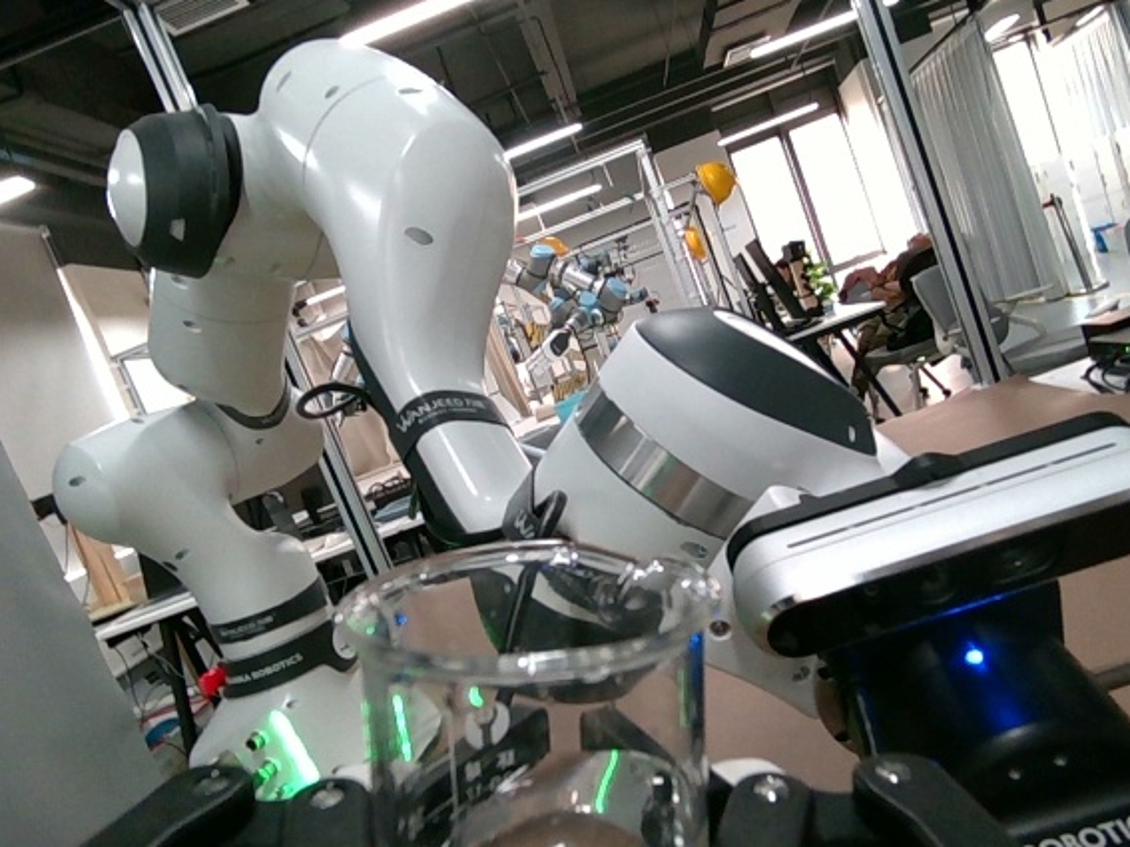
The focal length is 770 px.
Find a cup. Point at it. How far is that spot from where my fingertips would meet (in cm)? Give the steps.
Where the fingertips would meet: pixel (571, 716), depth ~ 16.4 cm
Cup: pixel (531, 666), depth ~ 9.3 cm
Forward = object depth - fingertip depth = 9.3 - 16.4 = -7.1 cm
Right of the fingertips ~ 0.0 cm
Down from the fingertips ~ -3.2 cm
Straight-line distance = sqrt(forward**2 + right**2 + down**2) = sqrt((-7.1)**2 + 0.0**2 + (-3.2)**2) = 7.8 cm
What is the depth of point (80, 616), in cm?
152.7
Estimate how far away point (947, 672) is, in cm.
16.5
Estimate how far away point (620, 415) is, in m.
0.258
